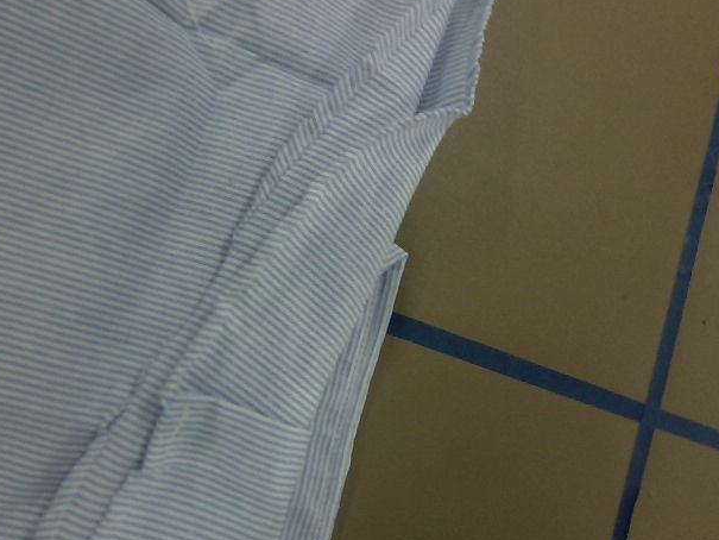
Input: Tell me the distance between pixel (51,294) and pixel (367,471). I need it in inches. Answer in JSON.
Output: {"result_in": 5.4}
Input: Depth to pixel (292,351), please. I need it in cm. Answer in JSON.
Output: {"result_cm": 20.7}
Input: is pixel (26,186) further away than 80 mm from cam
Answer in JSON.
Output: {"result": true}
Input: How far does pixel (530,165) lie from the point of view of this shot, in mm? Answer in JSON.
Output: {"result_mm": 256}
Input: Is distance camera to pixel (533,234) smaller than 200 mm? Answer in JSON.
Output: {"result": false}
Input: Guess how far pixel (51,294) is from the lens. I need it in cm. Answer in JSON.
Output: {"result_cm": 18.8}
